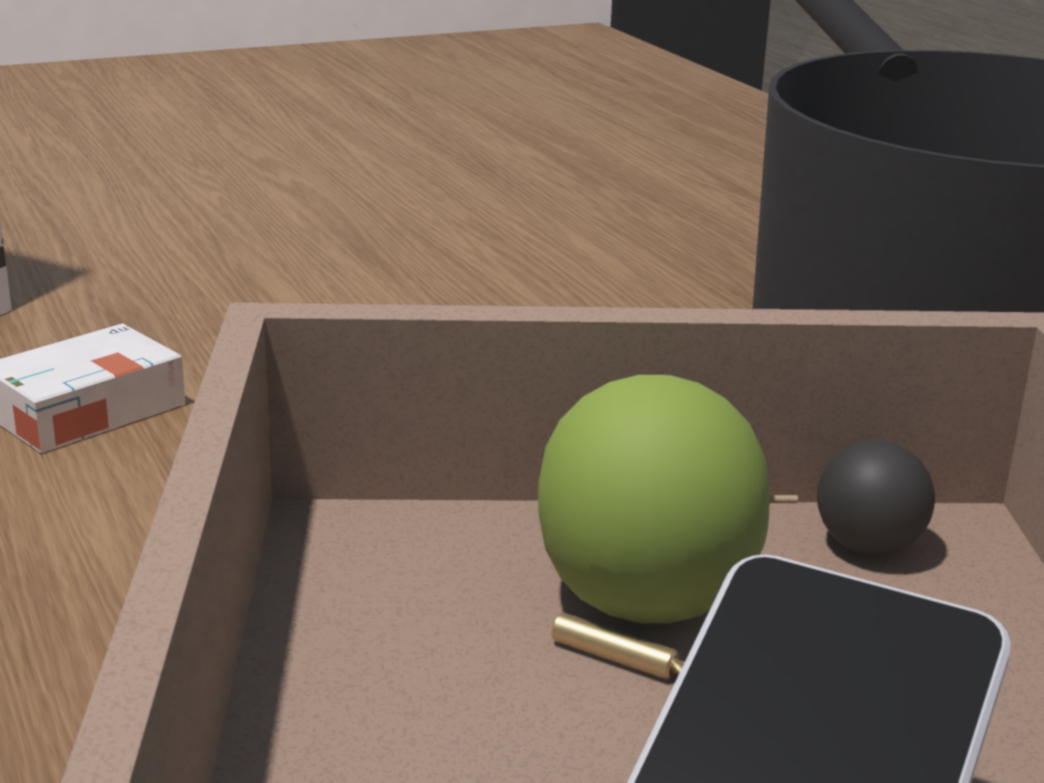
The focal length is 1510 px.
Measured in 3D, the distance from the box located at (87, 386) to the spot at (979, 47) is 185 inches.
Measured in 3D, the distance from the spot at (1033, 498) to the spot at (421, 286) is 13 inches.
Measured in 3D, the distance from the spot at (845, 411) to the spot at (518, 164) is 18 inches.
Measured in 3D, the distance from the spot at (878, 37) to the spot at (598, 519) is 16 inches.
